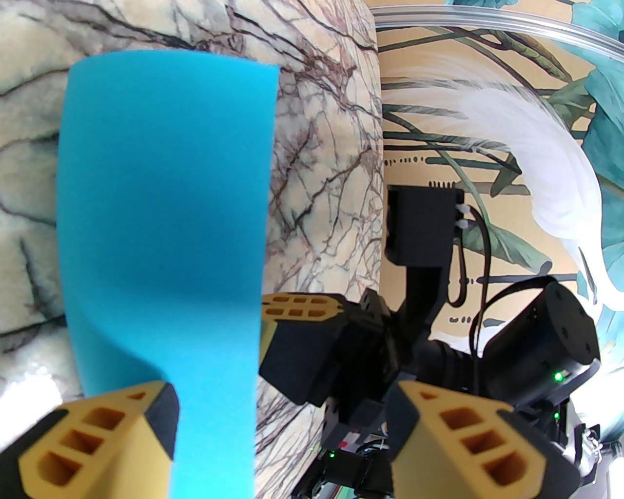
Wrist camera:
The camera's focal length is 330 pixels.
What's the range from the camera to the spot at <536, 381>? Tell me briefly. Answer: Around 112 mm.
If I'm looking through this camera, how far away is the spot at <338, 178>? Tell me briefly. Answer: I'd estimate 344 mm.
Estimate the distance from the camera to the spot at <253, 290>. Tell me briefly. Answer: Looks like 99 mm.
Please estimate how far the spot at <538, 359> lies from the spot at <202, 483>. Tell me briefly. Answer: About 171 mm.
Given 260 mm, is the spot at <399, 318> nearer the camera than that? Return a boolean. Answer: true
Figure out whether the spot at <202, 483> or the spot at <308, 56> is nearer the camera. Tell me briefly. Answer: The spot at <202, 483> is closer to the camera.
